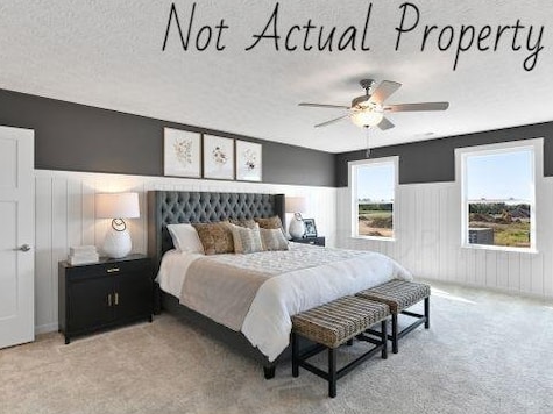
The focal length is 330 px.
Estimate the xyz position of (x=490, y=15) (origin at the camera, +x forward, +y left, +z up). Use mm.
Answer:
(2025, -1328, 1191)

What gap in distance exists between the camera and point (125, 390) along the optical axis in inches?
95.5

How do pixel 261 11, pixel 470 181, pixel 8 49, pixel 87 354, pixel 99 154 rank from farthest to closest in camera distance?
pixel 470 181, pixel 99 154, pixel 87 354, pixel 8 49, pixel 261 11

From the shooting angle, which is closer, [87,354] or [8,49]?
[8,49]

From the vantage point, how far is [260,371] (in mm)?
2711

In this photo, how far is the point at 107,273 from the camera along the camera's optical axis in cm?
351

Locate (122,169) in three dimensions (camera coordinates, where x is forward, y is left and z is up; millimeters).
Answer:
(4067, 1927, 478)

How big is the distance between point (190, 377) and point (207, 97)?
105 inches

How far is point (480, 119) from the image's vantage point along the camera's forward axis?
4.41 meters

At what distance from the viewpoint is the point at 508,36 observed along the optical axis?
2.27 m

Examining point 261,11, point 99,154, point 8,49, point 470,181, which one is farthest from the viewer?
point 470,181

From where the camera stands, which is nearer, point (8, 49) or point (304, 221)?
point (8, 49)

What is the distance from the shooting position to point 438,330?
3514mm

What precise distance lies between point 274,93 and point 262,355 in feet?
8.16

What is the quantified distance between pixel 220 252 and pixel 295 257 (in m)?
0.93

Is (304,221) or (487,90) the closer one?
(487,90)

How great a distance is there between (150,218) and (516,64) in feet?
13.6

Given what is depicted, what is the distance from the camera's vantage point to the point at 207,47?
7.87 ft

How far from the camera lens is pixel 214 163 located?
4.99m

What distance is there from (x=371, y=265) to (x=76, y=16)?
11.0ft

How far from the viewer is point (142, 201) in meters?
4.24

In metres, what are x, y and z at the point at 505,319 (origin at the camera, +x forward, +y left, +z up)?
(3.86, -2.65, -1.30)

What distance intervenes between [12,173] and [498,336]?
16.6 feet
